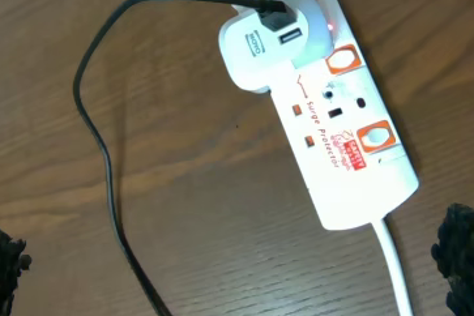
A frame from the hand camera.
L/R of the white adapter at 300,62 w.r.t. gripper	right
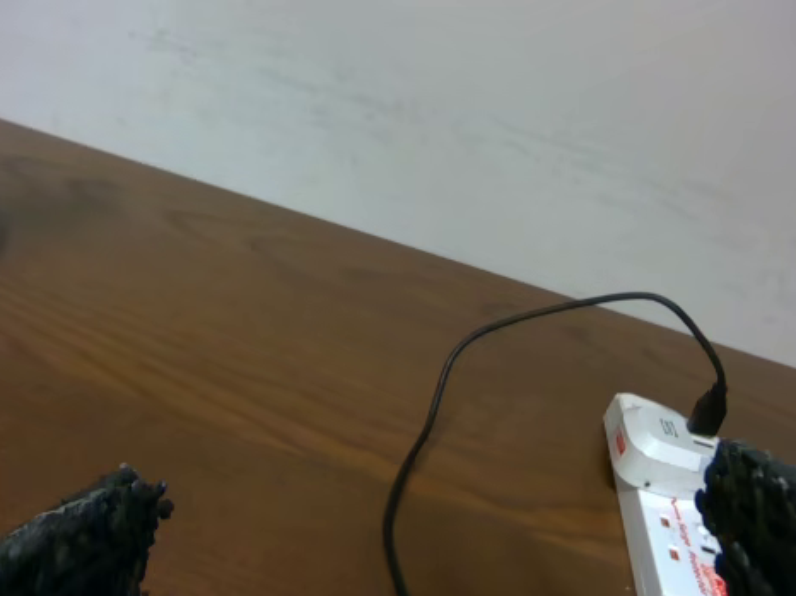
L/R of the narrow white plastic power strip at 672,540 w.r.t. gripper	right
